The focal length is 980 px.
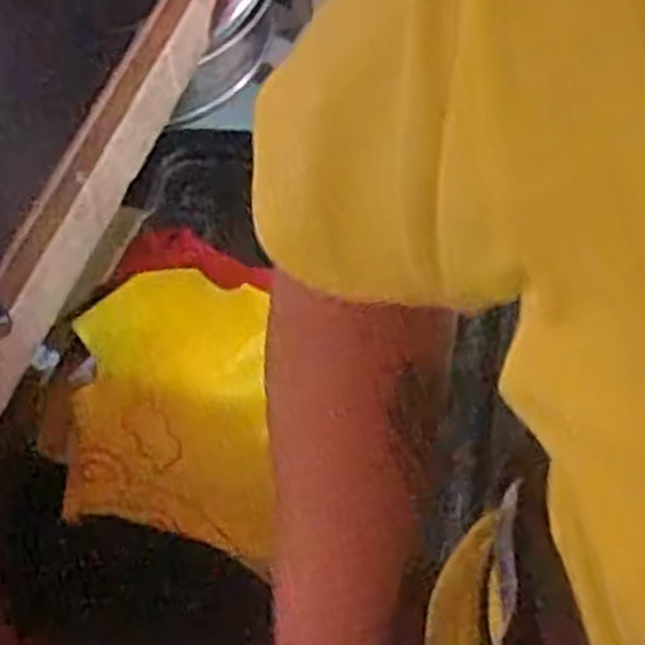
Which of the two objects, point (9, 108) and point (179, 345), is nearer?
point (179, 345)

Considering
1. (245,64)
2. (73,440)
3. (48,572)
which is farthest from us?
(245,64)

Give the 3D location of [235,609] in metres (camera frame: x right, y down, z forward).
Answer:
(-0.086, 0.280, 0.966)

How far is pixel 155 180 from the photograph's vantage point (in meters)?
1.155

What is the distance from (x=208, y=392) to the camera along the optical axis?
0.815m

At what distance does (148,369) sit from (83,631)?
280mm

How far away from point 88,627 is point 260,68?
94.1cm

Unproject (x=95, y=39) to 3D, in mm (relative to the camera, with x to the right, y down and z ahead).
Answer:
(-251, -312, 1058)

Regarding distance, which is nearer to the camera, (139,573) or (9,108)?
(139,573)

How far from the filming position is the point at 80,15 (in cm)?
101.5

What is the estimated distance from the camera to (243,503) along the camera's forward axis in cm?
83.0

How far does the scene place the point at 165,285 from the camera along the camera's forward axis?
0.864m

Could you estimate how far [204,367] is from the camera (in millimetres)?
825

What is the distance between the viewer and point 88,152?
31.08 inches

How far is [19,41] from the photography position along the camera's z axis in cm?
99.3

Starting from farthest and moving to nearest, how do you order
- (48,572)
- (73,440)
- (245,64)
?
(245,64)
(48,572)
(73,440)

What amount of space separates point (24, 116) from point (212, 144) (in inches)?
8.87

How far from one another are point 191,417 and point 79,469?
100mm

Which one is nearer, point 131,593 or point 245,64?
point 131,593

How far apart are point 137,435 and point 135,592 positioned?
0.707ft

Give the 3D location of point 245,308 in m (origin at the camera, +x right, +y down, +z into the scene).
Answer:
(-0.067, -0.012, 0.852)

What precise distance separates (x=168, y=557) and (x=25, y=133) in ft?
1.688

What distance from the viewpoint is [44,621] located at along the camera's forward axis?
0.908m
